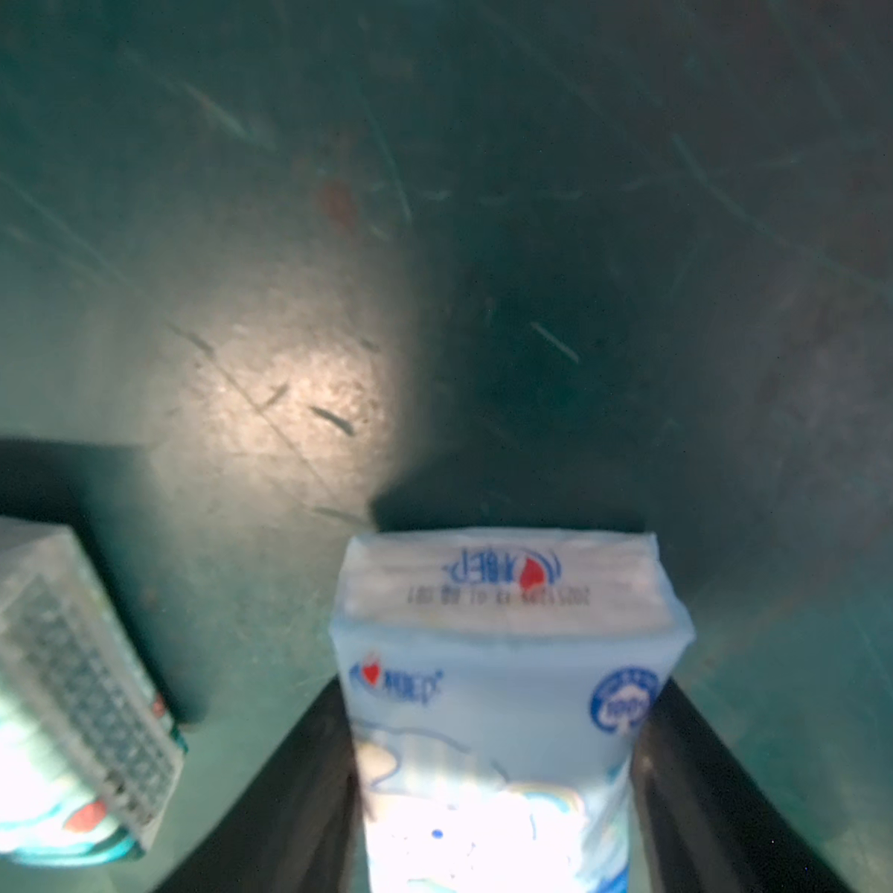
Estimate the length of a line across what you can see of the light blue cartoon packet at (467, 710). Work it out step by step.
True span ≈ 4.6 cm
Edges: (348, 710), (648, 710)
Apparent span = 648 - 348 = 300 px
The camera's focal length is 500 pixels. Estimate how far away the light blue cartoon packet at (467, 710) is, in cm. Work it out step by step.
Depth = focal length × true span / apparent span = 500 × 4.6 / 300 = 7.7 cm
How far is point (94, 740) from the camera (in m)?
0.096
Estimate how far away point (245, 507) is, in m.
0.091
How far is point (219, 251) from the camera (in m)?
0.070
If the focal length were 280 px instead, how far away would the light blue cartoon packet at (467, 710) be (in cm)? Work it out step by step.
Depth = focal length × true span / apparent span = 280 × 4.6 / 300 = 4.3 cm
